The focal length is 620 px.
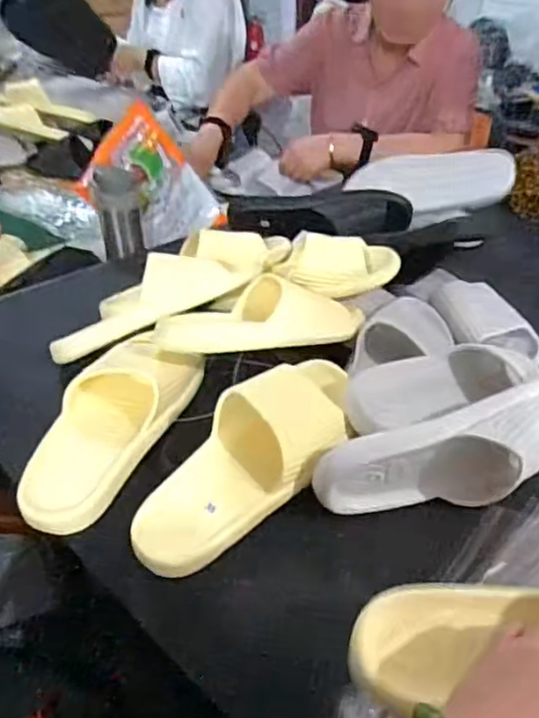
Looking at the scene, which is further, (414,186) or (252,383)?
(414,186)

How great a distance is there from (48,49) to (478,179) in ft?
4.955

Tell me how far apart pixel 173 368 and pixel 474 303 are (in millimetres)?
382

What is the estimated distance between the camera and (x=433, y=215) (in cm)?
101.5

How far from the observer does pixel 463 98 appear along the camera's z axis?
130.2 centimetres

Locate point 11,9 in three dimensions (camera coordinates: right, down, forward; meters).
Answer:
(-0.717, -0.968, 1.957)

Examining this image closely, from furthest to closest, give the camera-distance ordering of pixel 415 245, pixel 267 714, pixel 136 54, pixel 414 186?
pixel 136 54 → pixel 414 186 → pixel 415 245 → pixel 267 714

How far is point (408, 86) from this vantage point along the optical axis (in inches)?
54.40

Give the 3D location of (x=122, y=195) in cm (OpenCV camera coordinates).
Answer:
(-22.1, -24.3, 100.8)

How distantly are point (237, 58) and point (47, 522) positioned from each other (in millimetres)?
1671

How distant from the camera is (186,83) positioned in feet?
5.937

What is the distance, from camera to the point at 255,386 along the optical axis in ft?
1.832

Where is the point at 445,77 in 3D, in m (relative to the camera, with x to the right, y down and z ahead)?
(0.357, -0.559, 1.308)

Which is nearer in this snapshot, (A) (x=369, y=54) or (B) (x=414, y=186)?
(B) (x=414, y=186)

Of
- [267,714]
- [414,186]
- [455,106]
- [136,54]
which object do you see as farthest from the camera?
[136,54]

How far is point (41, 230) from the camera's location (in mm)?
1326

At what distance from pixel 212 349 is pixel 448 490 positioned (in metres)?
0.273

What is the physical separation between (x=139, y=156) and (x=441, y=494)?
0.754 metres

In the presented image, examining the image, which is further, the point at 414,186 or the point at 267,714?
the point at 414,186

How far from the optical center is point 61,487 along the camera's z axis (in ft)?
1.810

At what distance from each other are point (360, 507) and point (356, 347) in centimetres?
19.3

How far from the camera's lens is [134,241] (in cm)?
103.7

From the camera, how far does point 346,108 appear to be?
4.866 ft
